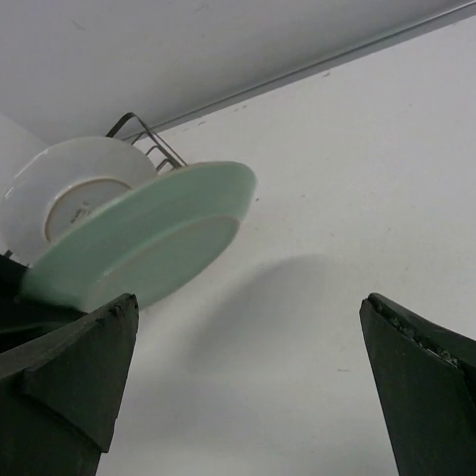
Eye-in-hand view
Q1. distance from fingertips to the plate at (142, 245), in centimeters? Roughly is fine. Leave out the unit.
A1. 12

